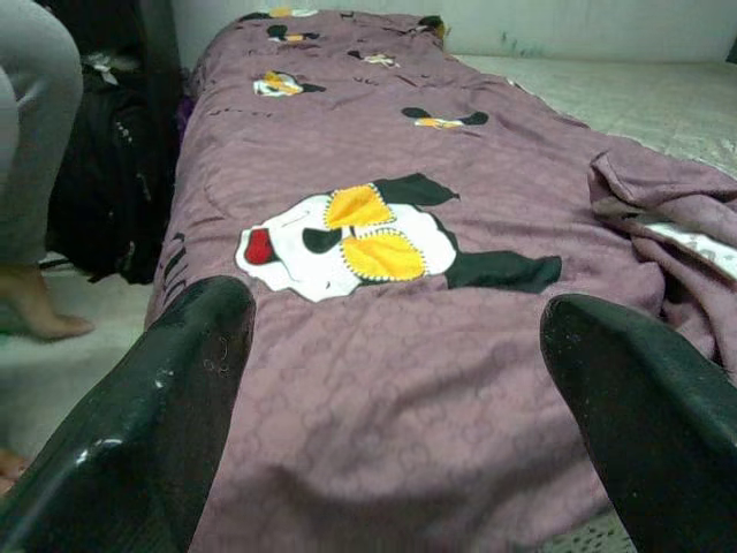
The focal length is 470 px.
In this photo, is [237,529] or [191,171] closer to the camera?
[237,529]

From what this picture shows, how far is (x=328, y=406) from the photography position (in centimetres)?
24.1

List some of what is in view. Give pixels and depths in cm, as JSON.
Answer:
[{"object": "blanket", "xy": [403, 346], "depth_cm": 27.4}]

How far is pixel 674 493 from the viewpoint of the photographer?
0.062m

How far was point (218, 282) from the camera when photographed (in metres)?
0.093

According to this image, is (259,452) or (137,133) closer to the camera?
(259,452)

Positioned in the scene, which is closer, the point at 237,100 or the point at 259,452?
the point at 259,452

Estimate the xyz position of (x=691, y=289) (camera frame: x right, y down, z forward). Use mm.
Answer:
(210, 9, 306)

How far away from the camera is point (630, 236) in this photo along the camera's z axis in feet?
1.352

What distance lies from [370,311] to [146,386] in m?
0.245

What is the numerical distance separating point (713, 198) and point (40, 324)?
0.992m

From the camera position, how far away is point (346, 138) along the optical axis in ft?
2.139

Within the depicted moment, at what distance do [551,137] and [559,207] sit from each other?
249mm

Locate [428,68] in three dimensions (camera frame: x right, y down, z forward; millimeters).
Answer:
(132, -478, 1080)

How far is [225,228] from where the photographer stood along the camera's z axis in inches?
16.85

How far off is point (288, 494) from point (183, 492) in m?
0.171

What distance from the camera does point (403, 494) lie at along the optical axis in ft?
0.740

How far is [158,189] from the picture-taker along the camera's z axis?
40.21 inches
